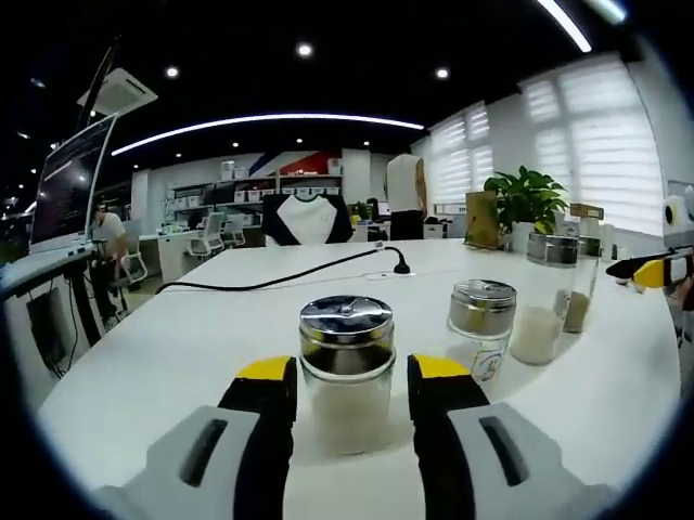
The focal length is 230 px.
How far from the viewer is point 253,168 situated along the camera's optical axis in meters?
4.592

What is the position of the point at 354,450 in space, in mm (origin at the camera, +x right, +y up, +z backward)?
(-1, -114, -99)

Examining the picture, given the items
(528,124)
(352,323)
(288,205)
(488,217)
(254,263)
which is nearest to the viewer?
(352,323)

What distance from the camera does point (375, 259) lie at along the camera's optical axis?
66.2 centimetres

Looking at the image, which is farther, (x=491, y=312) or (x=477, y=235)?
(x=477, y=235)

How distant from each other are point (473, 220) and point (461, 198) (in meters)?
2.807

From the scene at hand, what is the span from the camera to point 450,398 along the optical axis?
6.3 cm

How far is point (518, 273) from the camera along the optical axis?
18.47 inches

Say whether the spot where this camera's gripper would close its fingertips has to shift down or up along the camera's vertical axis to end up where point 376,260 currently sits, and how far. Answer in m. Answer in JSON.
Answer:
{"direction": "up", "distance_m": 0.041}

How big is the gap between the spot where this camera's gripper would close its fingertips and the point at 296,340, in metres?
0.128

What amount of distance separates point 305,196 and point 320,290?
86.4 cm

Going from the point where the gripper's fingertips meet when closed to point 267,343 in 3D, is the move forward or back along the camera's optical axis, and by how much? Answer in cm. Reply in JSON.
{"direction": "forward", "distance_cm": 9.4}

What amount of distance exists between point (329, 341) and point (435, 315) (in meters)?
0.238

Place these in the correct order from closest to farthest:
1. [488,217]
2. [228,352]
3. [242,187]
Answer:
1. [228,352]
2. [488,217]
3. [242,187]

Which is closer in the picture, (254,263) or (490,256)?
(254,263)

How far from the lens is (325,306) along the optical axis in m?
0.105

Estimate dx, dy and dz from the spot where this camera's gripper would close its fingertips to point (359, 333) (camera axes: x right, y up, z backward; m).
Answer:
(0.004, 0.021, 0.040)

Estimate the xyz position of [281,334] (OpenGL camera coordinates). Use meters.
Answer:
(-0.084, -0.088, -0.242)

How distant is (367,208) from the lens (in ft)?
10.510

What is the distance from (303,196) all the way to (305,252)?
46.4 centimetres

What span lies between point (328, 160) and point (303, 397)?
531.0 cm

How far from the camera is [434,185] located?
13.165 ft

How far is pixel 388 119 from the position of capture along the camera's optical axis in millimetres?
3392

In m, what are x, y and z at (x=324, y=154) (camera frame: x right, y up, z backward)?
(-0.702, 2.400, -4.912)

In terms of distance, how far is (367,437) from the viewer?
0.334 feet

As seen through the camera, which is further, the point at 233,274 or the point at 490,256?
the point at 490,256

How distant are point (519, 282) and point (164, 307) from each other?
27.34 inches
